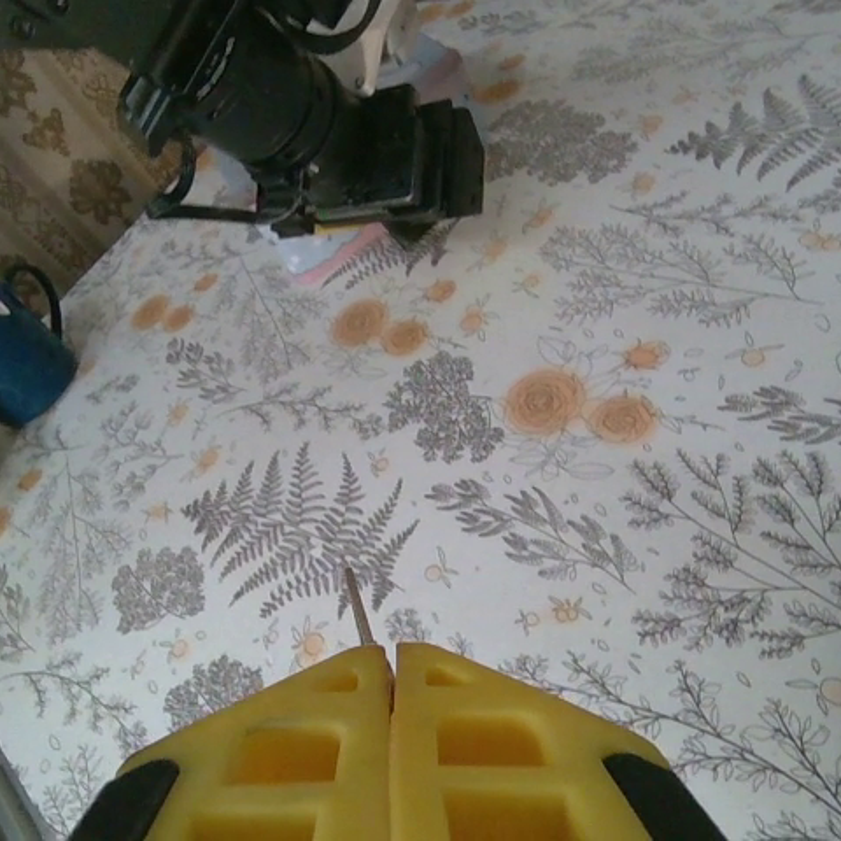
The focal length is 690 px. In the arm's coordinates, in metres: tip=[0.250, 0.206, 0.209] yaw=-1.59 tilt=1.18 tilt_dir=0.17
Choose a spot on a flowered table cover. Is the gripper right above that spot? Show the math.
Flowered table cover: at (691, 438)
Where the gripper would land: below the picture
Error right in the picture ≈ 0.067 m
Error up in the picture ≈ 0.156 m
Picture right, in the arm's axes = (cos(yaw), sin(yaw)) = (cos(-1.59), sin(-1.59)) = (-0.019, -1.000)
Picture up, in the arm's axes = (-sin(yaw), cos(yaw)) = (1.000, -0.019)
Move = error right * picture right + error up * picture up = 0.067 * (-0.019, -1.000) + 0.156 * (1.000, -0.019) = (0.155, -0.070) m
Target = tip + move = (0.250, 0.206) + (0.155, -0.070) = (0.405, 0.136) m
Distance to move = sqrt(0.155^2 + (-0.070)^2) = 0.170 m
Lined up (within 0.02 m)? 0.170 >= 0.02, so no
